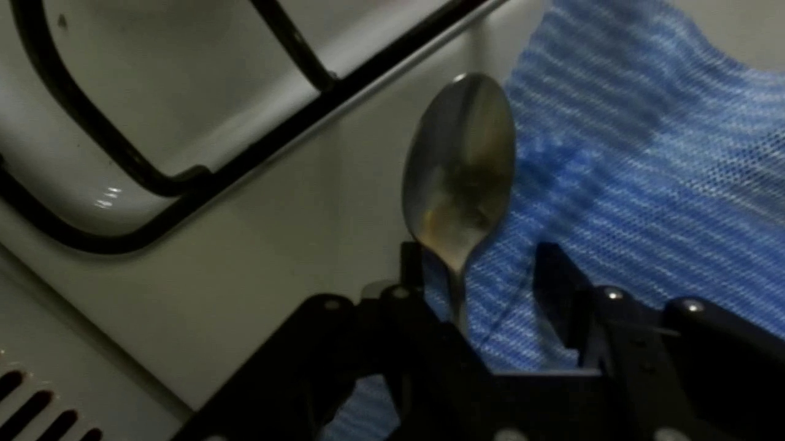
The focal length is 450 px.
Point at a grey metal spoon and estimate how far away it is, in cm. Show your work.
Pixel: (459, 189)
Edges: (403, 188), (505, 212)
Size in pixels = √((505 - 403)² + (212 - 188)²) = 105 px
True size ≈ 3.6 cm
Distance = focal length · true size / size in pixels = 450 · 3.6 / 105 = 15.4 cm
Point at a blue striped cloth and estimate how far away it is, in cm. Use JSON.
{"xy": [644, 201], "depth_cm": 15.9}
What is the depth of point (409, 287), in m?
0.128
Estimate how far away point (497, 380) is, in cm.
8.9
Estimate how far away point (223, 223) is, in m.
0.165
